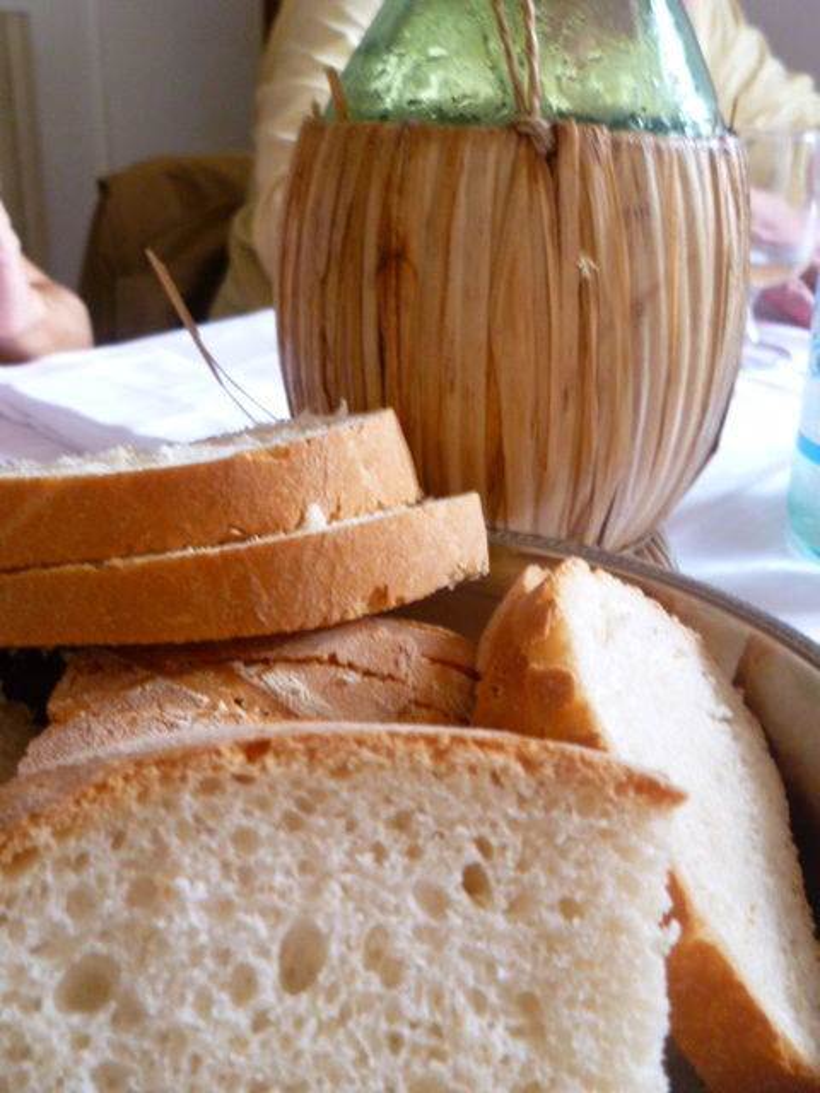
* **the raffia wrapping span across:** 141 mm
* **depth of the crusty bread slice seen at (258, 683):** 415 mm
